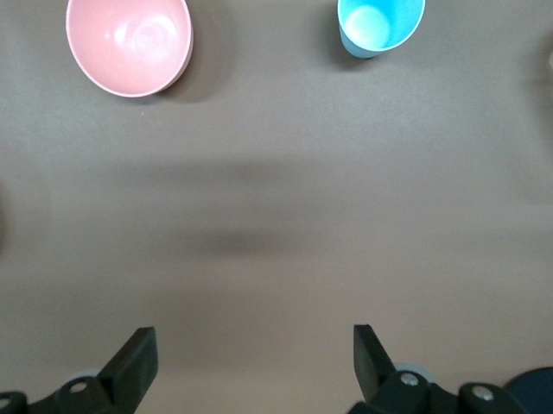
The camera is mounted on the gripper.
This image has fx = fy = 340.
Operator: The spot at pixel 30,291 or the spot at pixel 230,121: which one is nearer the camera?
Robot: spot at pixel 230,121
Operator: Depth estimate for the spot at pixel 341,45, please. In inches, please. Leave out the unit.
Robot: 15.1
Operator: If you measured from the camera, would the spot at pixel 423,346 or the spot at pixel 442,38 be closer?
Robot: spot at pixel 442,38
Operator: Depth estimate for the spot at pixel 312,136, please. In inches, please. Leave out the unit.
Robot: 16.1
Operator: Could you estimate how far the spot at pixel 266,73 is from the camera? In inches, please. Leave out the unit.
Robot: 15.7
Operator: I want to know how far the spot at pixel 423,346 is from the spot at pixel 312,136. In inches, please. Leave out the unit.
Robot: 12.7
